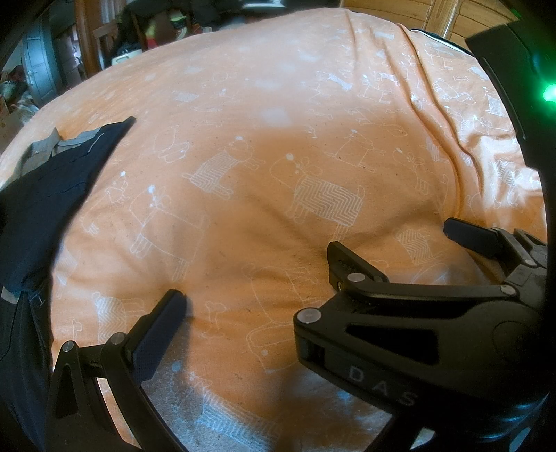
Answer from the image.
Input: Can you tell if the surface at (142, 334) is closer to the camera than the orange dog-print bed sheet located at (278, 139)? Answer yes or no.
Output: yes
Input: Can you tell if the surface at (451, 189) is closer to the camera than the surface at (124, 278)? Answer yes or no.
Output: no
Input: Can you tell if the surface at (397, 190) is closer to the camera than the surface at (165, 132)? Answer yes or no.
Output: yes
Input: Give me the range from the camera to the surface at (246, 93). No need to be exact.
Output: 194 millimeters
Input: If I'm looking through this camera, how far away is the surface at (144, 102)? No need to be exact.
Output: 200 millimeters
